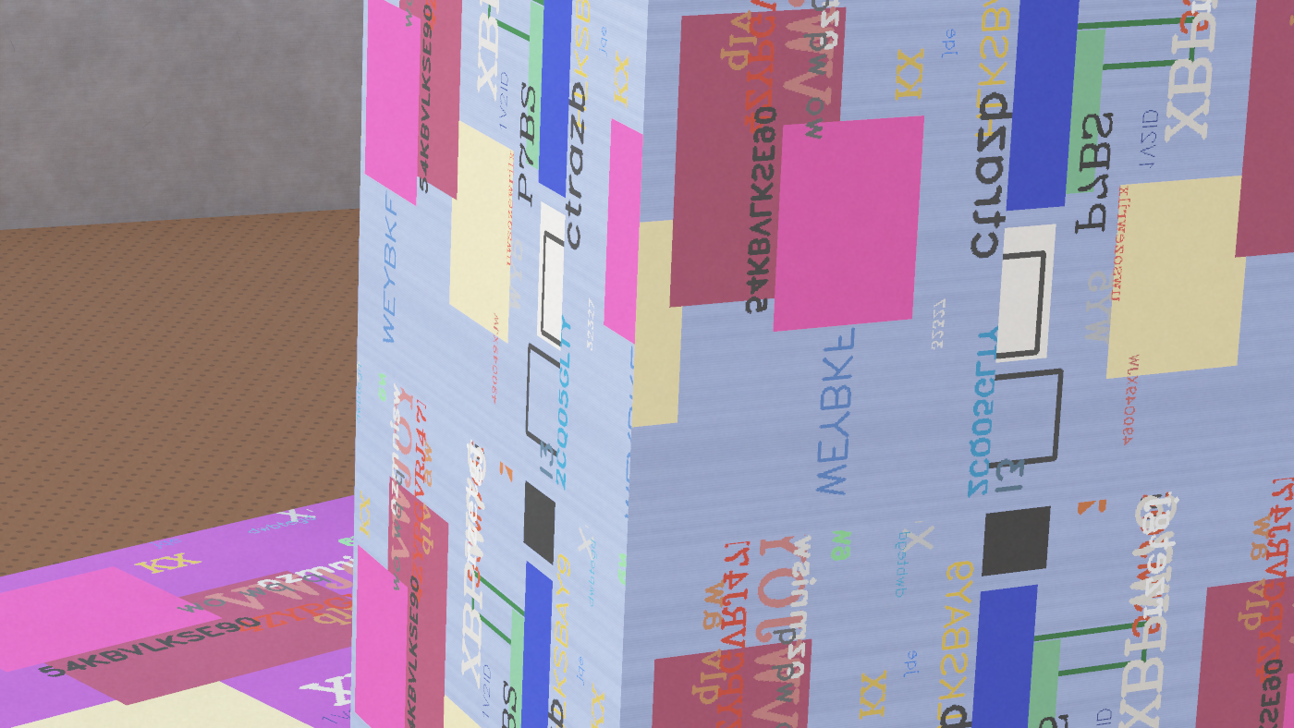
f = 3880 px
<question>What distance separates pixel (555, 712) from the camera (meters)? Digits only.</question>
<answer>0.32</answer>
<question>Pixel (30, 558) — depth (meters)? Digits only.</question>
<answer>2.60</answer>
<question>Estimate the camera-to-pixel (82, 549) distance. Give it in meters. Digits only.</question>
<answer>2.62</answer>
